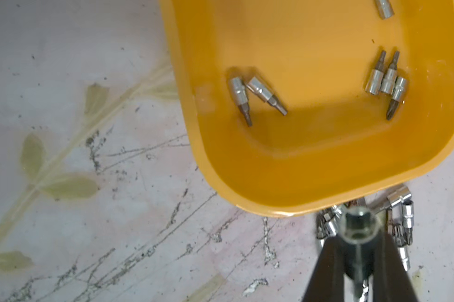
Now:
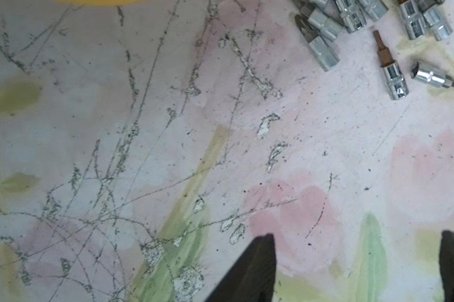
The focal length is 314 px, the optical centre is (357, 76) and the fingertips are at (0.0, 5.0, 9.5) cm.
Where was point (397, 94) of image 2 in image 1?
[361, 300]
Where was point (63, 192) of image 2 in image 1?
[45, 284]
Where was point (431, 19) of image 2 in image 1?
[403, 254]
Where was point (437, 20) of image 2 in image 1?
[405, 254]
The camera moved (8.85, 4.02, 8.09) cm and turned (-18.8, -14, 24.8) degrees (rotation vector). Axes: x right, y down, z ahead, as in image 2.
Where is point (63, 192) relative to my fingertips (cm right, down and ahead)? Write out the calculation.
Match in image 1: (45, 284)
Lens distortion: small
With the camera's turn undone = (45, 284) rotated by (18.8, 14, -24.8) degrees = (262, 206)
Shift in x = 262 − 63 = 199 px
Pixels from centre = 262 − 357 = -95 px
Depth = (focal length × move right − pixels from centre × move ahead) ÷ shift = (314 × 8.85 − (-95) × 8.09) ÷ 199 = (2778.9 − (-768.55)) ÷ 199 = 3547.45 ÷ 199 = 17.8 cm
Right of the camera ≈ -16.7 cm
Down from the camera ≈ 6.2 cm
Offset = (right, down, depth) − fingertips = (-16.7, 6.2, 17.8) − (0.0, 5.0, 9.5) = (-16.7, 1.2, 8.3) cm
Is that point where the fingertips would close? no
